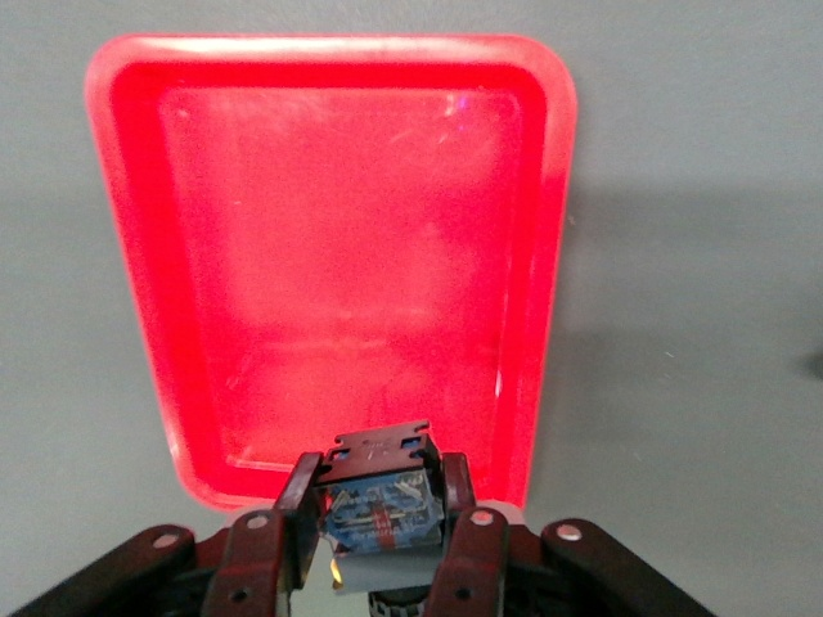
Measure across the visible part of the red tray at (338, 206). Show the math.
True size: about 26.6 cm
Edge pixels: (129, 271), (554, 271)
Size in pixels = 554 - 129 = 425 px
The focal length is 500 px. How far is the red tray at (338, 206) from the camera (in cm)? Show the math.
Depth = focal length * true size / size in pixels = 500 * 26.6 / 425 = 31.3 cm
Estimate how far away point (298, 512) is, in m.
0.126
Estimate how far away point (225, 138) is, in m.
0.304
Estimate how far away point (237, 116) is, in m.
0.298
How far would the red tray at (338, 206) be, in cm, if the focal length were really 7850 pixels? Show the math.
Depth = focal length * true size / size in pixels = 7850 * 26.6 / 425 = 491.3 cm
